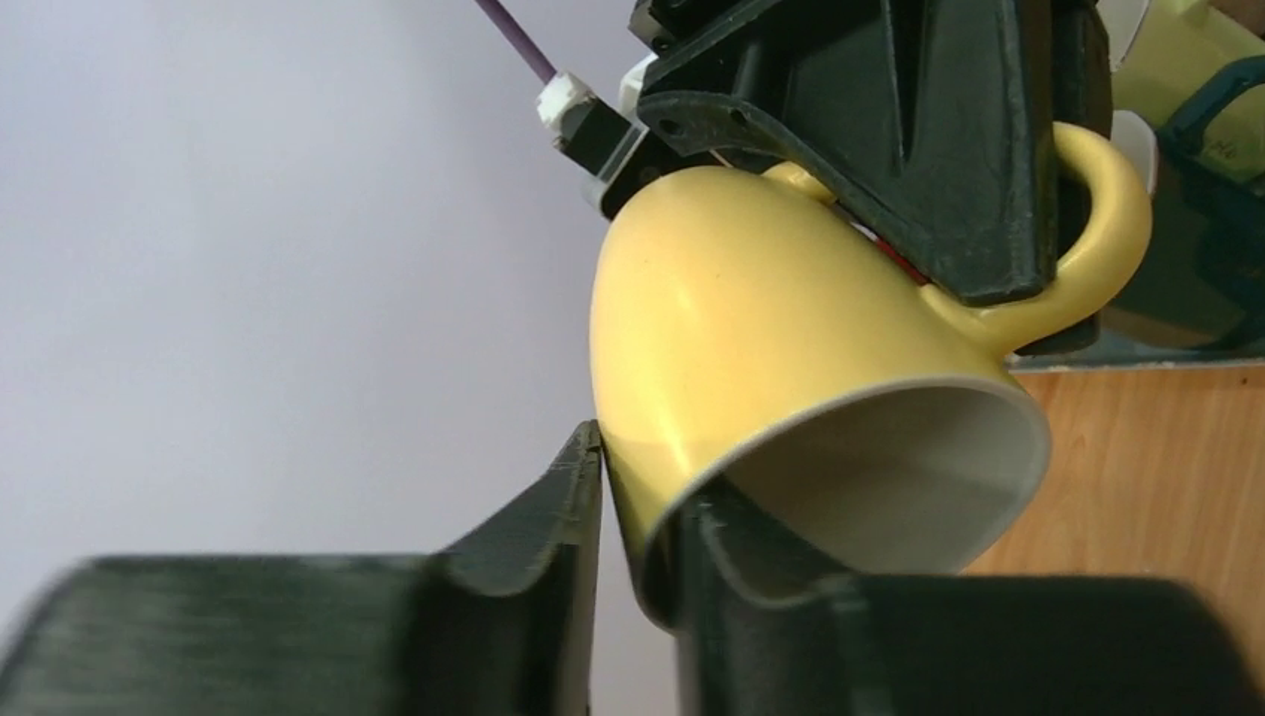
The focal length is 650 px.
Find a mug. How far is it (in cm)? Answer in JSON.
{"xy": [801, 379], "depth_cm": 10.0}
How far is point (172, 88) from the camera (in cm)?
43.1
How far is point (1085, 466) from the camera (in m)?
0.353
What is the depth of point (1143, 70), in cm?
26.8
